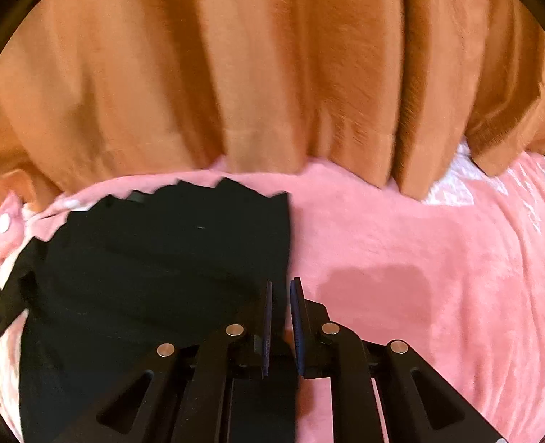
The depth of the spot at pixel (434, 115) is 6 inches.
Of the spot at pixel (271, 405) and the spot at pixel (262, 53), nearest the camera position is the spot at pixel (271, 405).
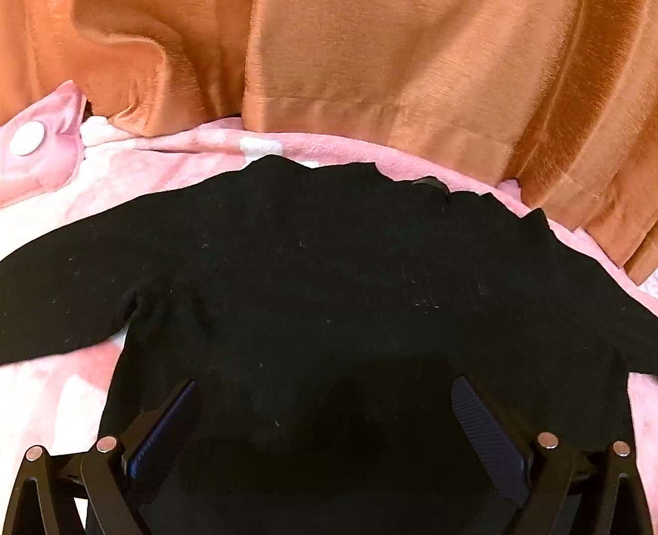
The depth of the spot at pixel (417, 235) is 9 inches.
Of the spot at pixel (396, 268) and the spot at pixel (320, 437), nearest the camera position is the spot at pixel (320, 437).
